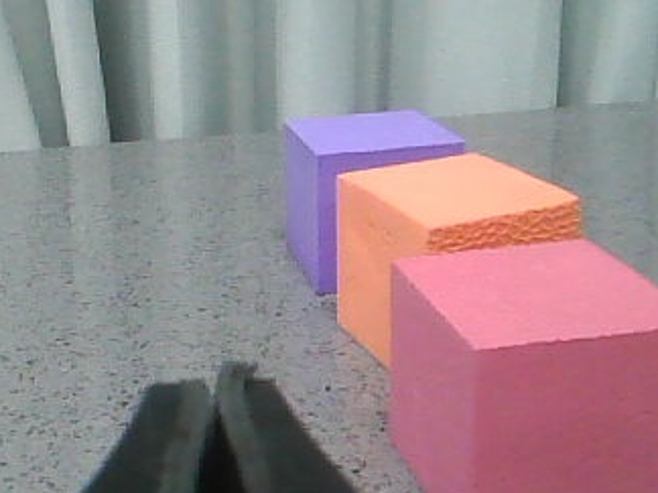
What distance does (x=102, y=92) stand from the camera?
640 millimetres

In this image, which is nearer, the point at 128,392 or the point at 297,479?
the point at 297,479

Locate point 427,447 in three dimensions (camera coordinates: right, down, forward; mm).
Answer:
(26, 54, 278)

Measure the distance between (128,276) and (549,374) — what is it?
9.05 inches

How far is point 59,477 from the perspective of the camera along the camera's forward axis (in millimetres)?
287

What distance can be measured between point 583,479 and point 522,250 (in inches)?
2.68

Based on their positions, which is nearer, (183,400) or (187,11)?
(183,400)

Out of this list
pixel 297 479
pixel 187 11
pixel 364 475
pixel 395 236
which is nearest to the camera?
pixel 297 479

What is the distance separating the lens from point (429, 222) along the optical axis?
0.32 metres

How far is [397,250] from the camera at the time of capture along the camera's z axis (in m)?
0.33

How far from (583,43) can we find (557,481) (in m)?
0.51

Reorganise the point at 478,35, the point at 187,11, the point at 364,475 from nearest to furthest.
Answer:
the point at 364,475, the point at 187,11, the point at 478,35

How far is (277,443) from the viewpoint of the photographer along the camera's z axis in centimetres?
10.2

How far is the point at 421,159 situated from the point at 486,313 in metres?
0.15

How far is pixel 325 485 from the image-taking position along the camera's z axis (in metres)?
0.09

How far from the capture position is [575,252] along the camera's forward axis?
0.29m

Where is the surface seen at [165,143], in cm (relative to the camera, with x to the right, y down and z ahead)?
(-10.6, -6.8, 64.1)

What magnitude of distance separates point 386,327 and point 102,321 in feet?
0.38

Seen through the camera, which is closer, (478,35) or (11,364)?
(11,364)

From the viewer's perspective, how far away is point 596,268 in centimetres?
28.3

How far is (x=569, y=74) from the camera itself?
0.72 metres

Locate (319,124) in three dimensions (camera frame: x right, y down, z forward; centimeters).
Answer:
(-0.4, -5.4, 44.1)

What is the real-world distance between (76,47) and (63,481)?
15.37 inches
